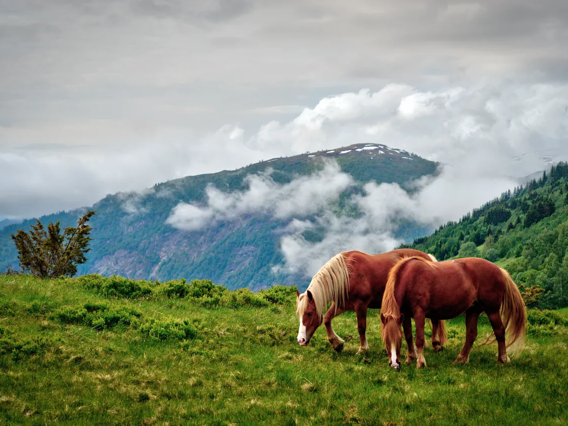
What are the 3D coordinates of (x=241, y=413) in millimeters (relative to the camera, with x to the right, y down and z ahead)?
(-882, 4172, 9719)

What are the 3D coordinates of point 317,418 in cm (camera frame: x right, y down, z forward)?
(68, 415, 939)

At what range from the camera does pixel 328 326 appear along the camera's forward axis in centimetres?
1478

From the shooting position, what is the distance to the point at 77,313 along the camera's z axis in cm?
1517

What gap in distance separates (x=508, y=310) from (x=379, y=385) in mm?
5045

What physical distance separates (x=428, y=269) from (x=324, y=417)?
219 inches

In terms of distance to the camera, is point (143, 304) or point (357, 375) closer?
point (357, 375)

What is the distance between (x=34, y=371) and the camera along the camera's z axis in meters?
11.3

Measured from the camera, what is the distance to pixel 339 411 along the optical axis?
964 centimetres

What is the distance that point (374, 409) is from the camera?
9687 millimetres

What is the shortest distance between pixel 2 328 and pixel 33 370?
2451 mm

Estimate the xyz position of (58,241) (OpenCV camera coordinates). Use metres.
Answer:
(-15.10, 1.95, 31.70)

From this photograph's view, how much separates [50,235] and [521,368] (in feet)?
95.0

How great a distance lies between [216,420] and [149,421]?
1311mm

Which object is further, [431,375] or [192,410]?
[431,375]

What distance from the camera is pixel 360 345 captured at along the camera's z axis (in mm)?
14970

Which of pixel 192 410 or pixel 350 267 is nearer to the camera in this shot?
pixel 192 410

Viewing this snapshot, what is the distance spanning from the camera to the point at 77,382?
1089cm

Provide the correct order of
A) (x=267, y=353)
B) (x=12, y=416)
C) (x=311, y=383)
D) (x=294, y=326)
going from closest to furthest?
(x=12, y=416), (x=311, y=383), (x=267, y=353), (x=294, y=326)

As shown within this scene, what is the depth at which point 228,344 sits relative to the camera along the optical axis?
47.9 feet

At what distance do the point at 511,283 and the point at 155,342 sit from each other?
10.8 m

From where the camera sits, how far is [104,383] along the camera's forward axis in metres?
11.0

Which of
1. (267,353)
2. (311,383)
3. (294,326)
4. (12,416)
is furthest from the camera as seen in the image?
(294,326)
